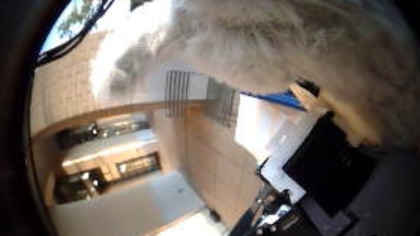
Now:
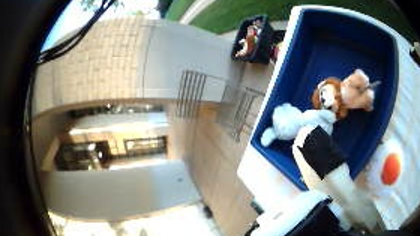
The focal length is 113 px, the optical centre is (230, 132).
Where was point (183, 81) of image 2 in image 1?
[169, 82]
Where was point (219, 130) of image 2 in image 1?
[209, 128]
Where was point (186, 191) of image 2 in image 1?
[189, 200]
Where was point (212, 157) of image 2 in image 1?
[207, 157]
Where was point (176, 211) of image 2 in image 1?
[183, 222]
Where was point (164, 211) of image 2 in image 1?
[170, 224]
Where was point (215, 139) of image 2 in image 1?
[207, 138]
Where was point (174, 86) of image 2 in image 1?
[161, 88]
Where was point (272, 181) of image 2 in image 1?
[268, 128]
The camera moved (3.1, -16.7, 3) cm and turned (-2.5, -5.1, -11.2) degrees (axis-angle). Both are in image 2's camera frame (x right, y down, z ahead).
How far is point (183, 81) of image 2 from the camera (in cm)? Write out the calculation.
Same point in image 1: (169, 82)
Lens distortion: too large to triangulate
Estimated depth: about 104.5 cm
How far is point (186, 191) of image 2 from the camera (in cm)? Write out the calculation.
Same point in image 1: (189, 200)
Lens distortion: too large to triangulate
Estimated depth: about 311.9 cm
